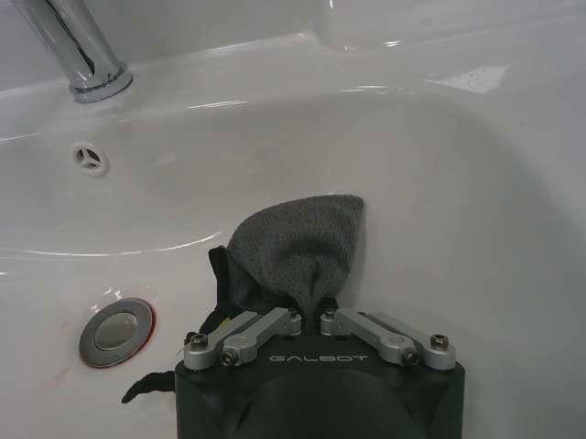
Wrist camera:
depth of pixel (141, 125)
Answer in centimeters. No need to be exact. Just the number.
26
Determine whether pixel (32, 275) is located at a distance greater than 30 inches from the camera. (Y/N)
N
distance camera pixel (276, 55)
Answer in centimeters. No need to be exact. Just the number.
26
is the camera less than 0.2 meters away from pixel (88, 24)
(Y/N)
N
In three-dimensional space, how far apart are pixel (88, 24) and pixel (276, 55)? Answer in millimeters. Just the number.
143
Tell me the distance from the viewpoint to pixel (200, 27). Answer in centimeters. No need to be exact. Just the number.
29
